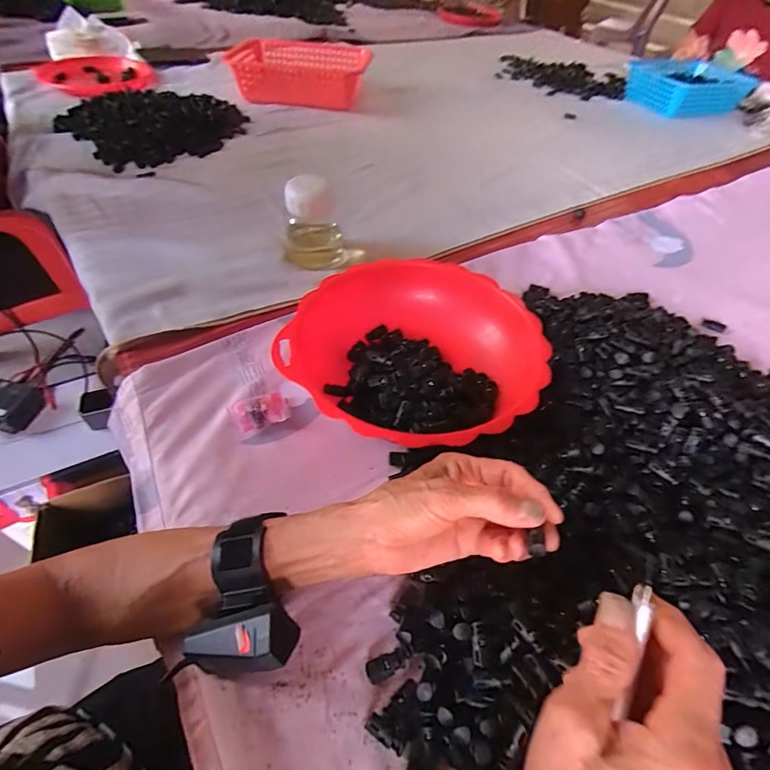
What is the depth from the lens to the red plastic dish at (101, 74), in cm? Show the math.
Edge pixels: (37, 80), (154, 71)
Actual size across the line of sight ≈ 25.7 cm
Apparent size = √((154 − 37)² + (80 − 71)²) = 117 px
Focal length ≈ 450 px
Distance = focal length × actual size ÷ apparent size = 450 × 25.7 ÷ 117 = 98.8 cm
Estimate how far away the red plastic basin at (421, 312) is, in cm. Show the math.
Edge pixels: (270, 353), (552, 353)
Actual size across the line of sight ≈ 28.6 cm
Apparent size = 552 − 270 = 282 px
Distance = focal length × actual size ÷ apparent size = 450 × 28.6 ÷ 282 = 45.6 cm
